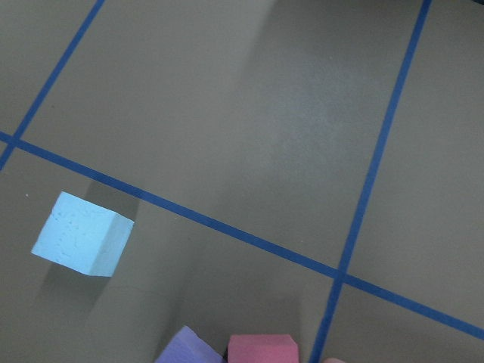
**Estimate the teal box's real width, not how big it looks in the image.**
About 8.2 cm, judging by the image.

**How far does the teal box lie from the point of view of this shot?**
About 31.6 cm.

